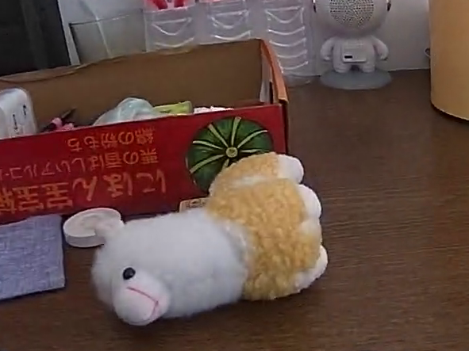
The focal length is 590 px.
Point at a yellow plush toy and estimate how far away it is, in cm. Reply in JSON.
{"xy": [252, 243], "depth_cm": 28.2}
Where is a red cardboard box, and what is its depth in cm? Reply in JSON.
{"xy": [142, 165], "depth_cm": 40.1}
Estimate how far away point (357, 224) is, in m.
0.365
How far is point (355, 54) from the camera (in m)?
0.623
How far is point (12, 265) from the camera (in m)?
0.372
